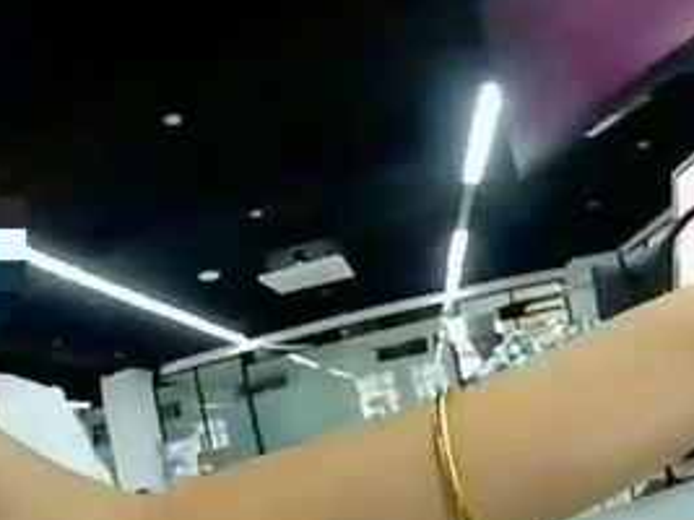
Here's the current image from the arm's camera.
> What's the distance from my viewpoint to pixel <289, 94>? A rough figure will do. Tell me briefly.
Around 3.1 metres.
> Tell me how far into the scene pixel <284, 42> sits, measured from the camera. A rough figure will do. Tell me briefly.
Somewhere near 2.7 metres.
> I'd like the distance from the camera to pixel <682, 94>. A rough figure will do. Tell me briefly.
The depth is 3.4 metres.
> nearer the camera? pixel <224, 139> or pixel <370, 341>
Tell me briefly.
The closer one is pixel <224, 139>.
